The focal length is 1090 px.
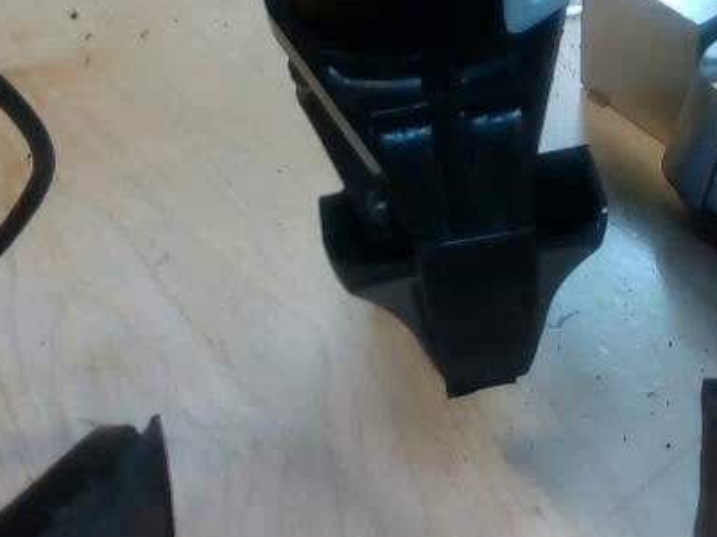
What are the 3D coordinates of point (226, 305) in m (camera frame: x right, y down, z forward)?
(-0.040, 0.011, 0.332)

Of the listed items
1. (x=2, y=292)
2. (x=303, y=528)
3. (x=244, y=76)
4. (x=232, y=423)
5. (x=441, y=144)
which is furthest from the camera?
(x=244, y=76)

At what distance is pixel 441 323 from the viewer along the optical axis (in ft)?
0.73

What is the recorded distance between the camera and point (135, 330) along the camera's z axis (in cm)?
33.0

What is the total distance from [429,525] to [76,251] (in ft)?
0.50

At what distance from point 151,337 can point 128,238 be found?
4.4 centimetres

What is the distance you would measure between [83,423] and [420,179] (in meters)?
0.16

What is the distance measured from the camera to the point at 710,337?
0.984 feet

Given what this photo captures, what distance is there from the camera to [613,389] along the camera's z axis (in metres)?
0.29

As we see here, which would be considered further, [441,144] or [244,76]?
[244,76]

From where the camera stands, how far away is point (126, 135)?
39.4 cm

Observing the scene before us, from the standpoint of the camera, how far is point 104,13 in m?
0.45

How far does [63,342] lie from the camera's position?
13.02 inches

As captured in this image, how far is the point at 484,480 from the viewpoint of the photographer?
0.917ft

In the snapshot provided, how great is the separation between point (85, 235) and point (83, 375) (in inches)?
2.30

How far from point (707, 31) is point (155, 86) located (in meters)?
0.20

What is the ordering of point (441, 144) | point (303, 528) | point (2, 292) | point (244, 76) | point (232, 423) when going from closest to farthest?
point (441, 144) < point (303, 528) < point (232, 423) < point (2, 292) < point (244, 76)

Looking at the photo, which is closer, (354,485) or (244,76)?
(354,485)

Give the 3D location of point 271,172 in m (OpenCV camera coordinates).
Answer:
(-0.029, -0.032, 0.370)

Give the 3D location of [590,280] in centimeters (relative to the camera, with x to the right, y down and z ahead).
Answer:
(6.8, 0.3, 31.9)

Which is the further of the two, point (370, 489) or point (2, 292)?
point (2, 292)

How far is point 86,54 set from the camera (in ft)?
1.41

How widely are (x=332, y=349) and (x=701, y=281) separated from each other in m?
0.11
